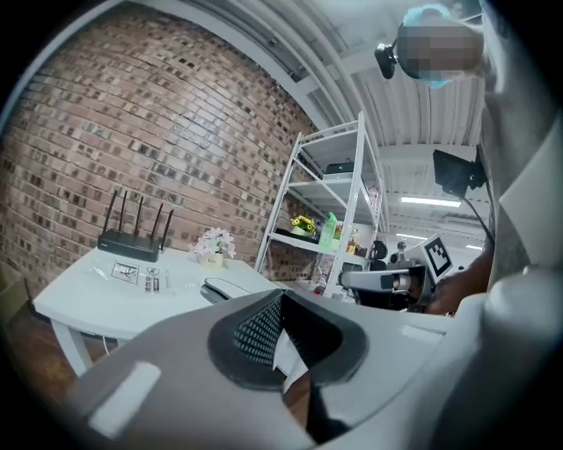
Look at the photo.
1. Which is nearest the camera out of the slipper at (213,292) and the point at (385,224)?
slipper at (213,292)
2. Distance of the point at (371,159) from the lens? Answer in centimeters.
90.6
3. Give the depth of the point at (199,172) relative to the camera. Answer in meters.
0.676
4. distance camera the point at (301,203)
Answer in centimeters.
130.6
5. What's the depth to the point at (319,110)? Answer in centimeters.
135.6
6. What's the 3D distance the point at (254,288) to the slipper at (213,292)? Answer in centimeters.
21.8
